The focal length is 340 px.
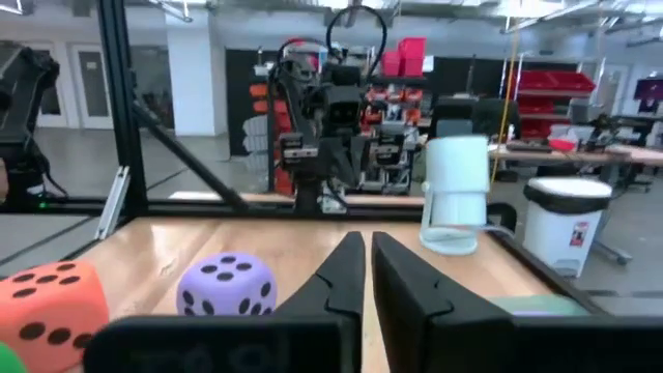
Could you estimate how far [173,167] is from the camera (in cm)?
393.4

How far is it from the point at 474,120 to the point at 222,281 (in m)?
2.304

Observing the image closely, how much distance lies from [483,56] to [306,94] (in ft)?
15.807

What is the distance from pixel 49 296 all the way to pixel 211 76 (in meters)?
5.037

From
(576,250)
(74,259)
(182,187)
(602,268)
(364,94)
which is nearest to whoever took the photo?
(364,94)

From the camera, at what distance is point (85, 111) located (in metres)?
4.551

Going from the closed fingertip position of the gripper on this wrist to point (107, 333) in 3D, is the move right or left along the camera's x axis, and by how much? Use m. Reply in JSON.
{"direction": "left", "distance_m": 0.034}

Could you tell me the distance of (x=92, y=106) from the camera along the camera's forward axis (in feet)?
14.925

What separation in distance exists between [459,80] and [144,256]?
4789 mm

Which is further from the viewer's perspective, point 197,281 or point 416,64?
point 416,64

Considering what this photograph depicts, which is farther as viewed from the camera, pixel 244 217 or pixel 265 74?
pixel 265 74

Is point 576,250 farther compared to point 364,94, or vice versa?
point 576,250

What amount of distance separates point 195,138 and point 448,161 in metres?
5.134

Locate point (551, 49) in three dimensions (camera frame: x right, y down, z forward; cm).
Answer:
(301.4, -191.4, 457.1)

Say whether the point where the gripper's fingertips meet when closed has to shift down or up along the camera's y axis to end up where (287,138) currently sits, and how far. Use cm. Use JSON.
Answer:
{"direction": "up", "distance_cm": 8.9}

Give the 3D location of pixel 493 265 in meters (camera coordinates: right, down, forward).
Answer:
(0.265, 0.129, 0.550)

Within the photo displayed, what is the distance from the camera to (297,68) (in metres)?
0.693

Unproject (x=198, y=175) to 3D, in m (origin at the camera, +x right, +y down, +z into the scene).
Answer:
(-0.276, -0.025, 0.681)

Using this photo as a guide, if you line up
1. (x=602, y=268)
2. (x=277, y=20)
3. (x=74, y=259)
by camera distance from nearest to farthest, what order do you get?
1. (x=74, y=259)
2. (x=602, y=268)
3. (x=277, y=20)

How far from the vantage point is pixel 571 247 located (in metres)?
2.065

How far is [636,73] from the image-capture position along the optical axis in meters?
4.502

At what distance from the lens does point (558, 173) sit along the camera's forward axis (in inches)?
106.77

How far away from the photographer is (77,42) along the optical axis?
14.311ft

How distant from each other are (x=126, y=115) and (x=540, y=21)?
5454mm

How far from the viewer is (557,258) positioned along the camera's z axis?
2080mm

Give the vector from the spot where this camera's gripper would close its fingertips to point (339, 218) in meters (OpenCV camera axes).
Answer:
(0.002, 0.046, 0.606)

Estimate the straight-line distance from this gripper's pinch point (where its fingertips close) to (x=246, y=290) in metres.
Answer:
0.261
